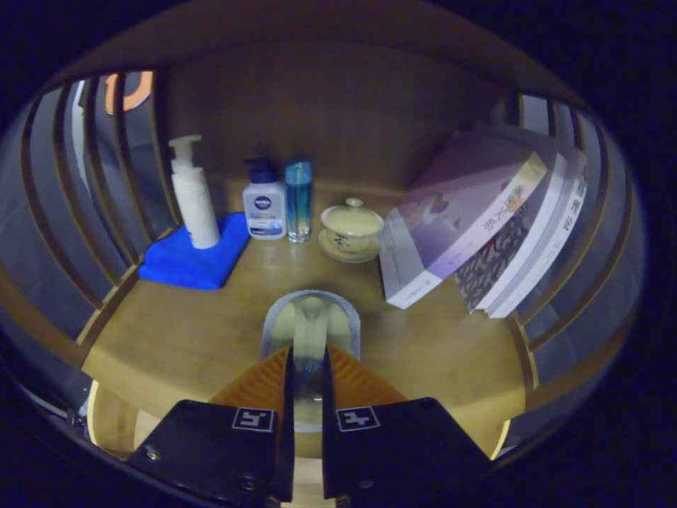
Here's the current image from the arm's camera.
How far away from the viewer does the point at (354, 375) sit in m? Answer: 0.103 m.
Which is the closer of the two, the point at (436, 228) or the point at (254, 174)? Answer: The point at (436, 228).
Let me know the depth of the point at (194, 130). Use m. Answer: 0.234 m.
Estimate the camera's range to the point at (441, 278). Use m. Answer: 0.211 m.
